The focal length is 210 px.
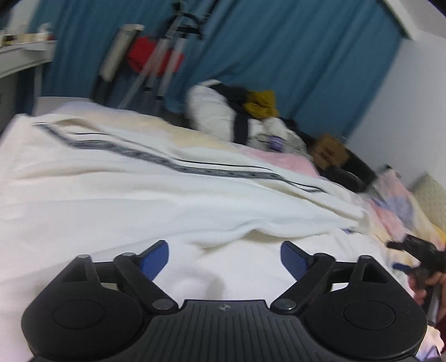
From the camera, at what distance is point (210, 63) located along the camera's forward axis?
1.304 metres

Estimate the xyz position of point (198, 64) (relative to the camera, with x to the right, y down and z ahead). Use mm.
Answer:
(-210, -952, 1295)

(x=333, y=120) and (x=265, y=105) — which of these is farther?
(x=333, y=120)

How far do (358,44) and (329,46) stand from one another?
14.59 inches

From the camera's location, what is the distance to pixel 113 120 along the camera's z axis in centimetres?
42.8

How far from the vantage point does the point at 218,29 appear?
1.142m

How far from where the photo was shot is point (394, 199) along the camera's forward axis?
100.8 cm

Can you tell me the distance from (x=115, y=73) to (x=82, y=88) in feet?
2.092

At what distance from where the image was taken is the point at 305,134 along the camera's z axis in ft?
5.773

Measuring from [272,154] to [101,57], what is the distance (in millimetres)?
1417

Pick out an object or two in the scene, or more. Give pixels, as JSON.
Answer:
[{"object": "white garment", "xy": [139, 200]}]

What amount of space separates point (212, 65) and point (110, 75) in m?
0.763

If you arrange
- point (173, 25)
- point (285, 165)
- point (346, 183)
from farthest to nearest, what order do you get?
point (346, 183) > point (173, 25) > point (285, 165)

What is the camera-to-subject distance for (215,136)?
105.2cm

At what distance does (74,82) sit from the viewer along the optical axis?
1.101 m

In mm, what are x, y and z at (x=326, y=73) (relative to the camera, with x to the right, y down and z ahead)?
(871, -1076, 1463)

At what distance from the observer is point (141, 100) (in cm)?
129.1

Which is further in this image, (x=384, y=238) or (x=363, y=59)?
(x=363, y=59)
